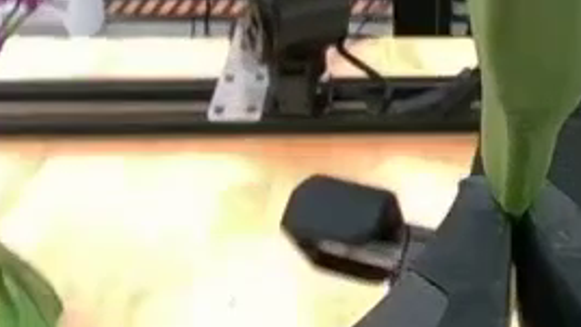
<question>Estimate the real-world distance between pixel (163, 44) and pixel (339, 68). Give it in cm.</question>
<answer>21.5</answer>
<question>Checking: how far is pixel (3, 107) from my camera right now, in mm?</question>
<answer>756</answer>
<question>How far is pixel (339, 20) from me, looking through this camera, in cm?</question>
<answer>62.7</answer>
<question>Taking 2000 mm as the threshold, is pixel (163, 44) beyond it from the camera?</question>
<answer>no</answer>
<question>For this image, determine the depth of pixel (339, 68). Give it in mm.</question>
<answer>755</answer>
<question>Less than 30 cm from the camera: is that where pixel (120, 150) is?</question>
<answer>no</answer>
